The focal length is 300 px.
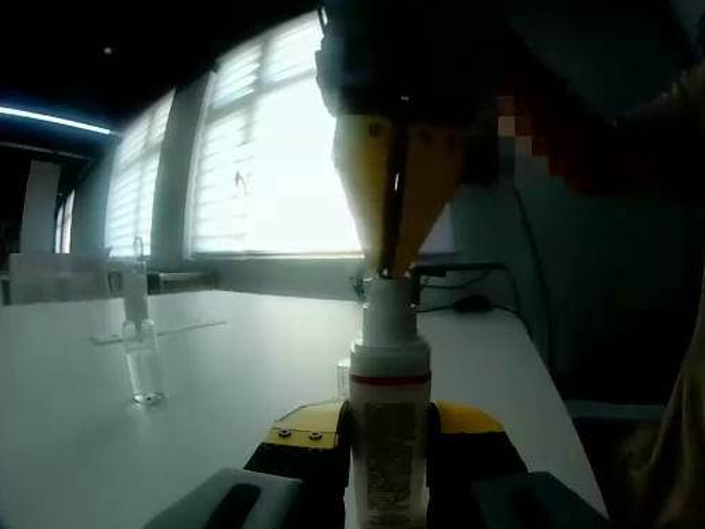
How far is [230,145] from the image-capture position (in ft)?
6.039

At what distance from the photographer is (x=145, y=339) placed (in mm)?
200

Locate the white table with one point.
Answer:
(86, 414)

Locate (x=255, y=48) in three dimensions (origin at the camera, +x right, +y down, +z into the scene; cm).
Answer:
(-83.2, -176.1, 186.8)

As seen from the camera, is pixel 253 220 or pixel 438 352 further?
pixel 253 220

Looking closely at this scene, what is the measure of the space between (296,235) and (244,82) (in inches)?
54.46

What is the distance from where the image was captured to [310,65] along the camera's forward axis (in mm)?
1607

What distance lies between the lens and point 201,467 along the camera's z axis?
127mm

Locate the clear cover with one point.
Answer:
[142, 351]

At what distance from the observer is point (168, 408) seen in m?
0.191

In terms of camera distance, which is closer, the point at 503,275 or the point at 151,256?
the point at 503,275

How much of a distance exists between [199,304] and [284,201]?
0.938 metres

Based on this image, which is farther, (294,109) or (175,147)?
(175,147)

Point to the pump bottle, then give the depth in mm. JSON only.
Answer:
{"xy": [387, 428], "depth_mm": 90}

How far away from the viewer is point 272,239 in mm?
1646

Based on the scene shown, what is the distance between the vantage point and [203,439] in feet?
0.520

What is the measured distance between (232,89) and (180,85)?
1.015m

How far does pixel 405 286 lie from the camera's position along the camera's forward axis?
10.0 cm

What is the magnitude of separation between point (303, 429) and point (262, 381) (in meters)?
0.218

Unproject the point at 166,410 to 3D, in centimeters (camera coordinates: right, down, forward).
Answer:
(-15.7, 11.7, 18.9)
